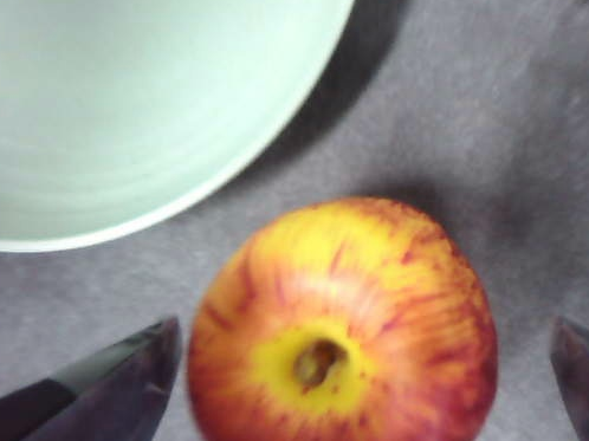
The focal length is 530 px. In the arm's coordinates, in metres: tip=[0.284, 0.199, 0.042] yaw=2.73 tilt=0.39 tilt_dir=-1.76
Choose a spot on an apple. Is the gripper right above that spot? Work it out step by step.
Apple: at (342, 349)
Where the gripper would land: (368, 331)
Offset right in the image ≈ -0.004 m
Offset up in the image ≈ 0.000 m
Image right, in the arm's axes = (cos(yaw), sin(yaw)) = (cos(2.73), sin(2.73)) = (-0.916, 0.400)
Image up, in the arm's axes = (-sin(yaw), cos(yaw)) = (-0.400, -0.916)
Move = offset right × image right + offset up × image up = -0.004 × (-0.916, 0.400) + 0.000 × (-0.400, -0.916) = (0.004, -0.002) m
Target = tip + move = (0.284, 0.199) + (0.004, -0.002) = (0.288, 0.197) m
Length of the move = √(0.004² + (-0.002)²) = 0.004 m
Lined up (within 0.02 m)? 0.004 < 0.02, so yes
